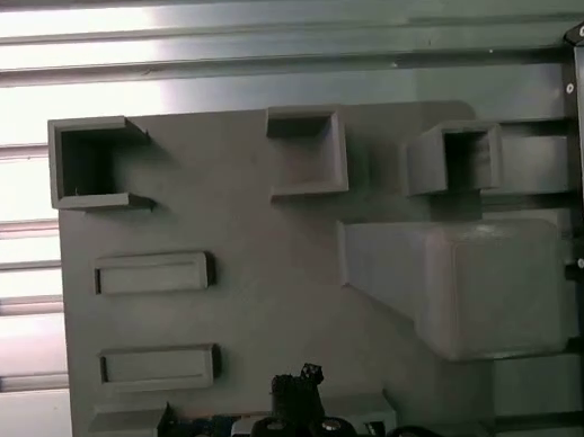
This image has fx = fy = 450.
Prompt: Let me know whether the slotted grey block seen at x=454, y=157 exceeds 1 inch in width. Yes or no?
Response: Yes

